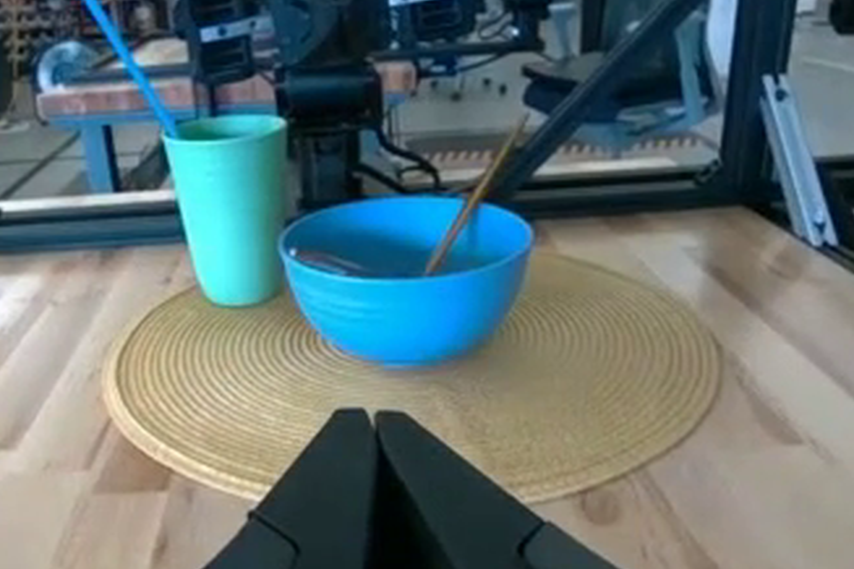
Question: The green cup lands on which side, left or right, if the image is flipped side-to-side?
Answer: right

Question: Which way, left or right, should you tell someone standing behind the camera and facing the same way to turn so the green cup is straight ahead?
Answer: left

